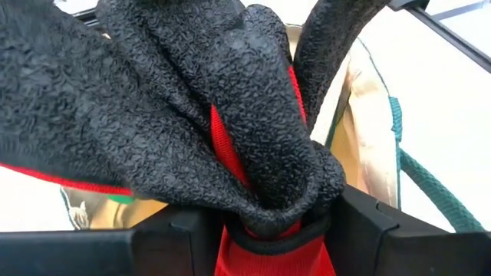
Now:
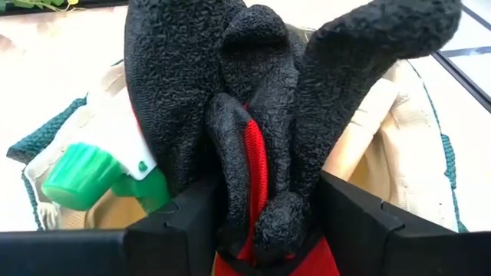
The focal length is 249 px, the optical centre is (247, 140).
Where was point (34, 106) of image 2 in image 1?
hidden
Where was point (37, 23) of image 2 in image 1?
hidden
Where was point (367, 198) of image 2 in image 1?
on the gripper
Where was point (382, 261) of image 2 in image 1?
on the gripper
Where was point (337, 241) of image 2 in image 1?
on the gripper
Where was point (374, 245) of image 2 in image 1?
on the gripper
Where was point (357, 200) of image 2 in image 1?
on the gripper
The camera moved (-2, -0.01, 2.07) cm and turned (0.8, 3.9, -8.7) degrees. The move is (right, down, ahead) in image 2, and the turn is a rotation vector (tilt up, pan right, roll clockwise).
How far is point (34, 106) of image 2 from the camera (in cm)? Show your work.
Match in image 1: hidden, so can't triangulate
Estimated depth: about 29.6 cm
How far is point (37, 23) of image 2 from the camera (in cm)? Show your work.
Match in image 1: hidden, so can't triangulate
Estimated depth: about 40.0 cm
